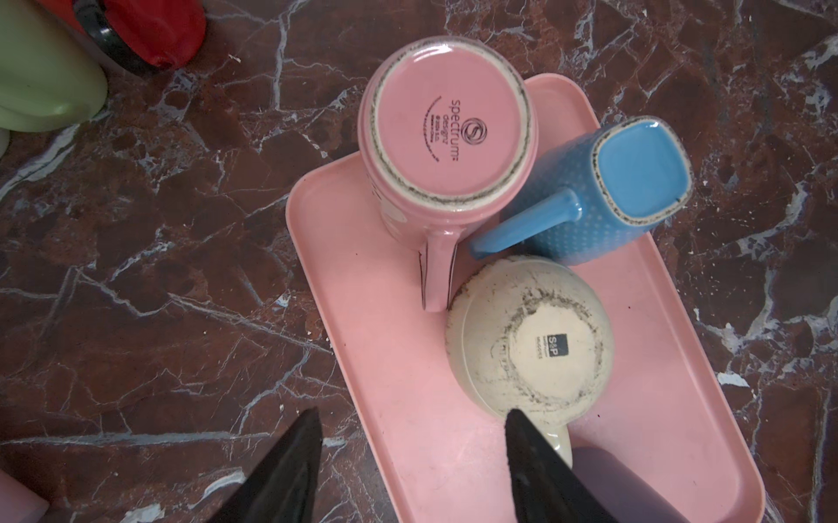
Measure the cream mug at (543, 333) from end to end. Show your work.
Actual size ≈ 8.8 cm
Edge pixels: (491, 413), (580, 278)
Size in the image = √((580 - 491)² + (413 - 278)²) = 162 px
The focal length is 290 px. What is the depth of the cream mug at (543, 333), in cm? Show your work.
Distance = focal length · actual size / size in the image = 290 · 8.8 / 162 = 15.8 cm
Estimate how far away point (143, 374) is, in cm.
23.3
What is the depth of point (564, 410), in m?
0.154
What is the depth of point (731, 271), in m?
0.257
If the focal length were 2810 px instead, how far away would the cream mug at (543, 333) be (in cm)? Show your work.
Distance = focal length · actual size / size in the image = 2810 · 8.8 / 162 = 152.6 cm
